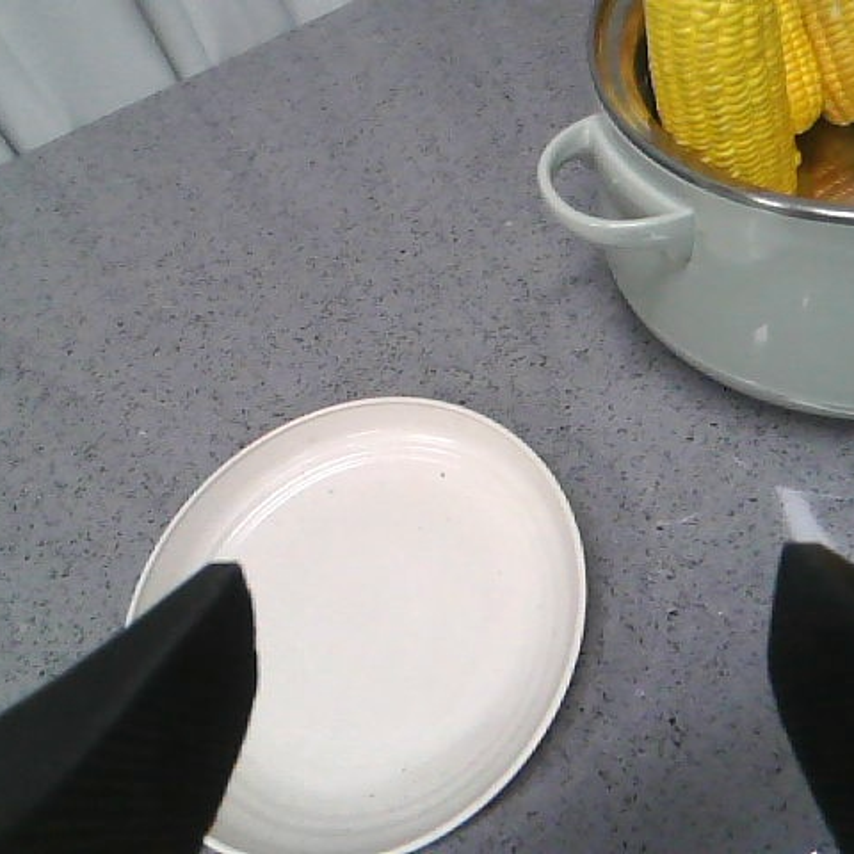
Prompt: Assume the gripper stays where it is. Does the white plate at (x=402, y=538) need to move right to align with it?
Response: Yes.

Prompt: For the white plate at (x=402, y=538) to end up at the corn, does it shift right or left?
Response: right

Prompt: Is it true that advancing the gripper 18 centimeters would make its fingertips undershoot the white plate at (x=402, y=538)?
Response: Yes.

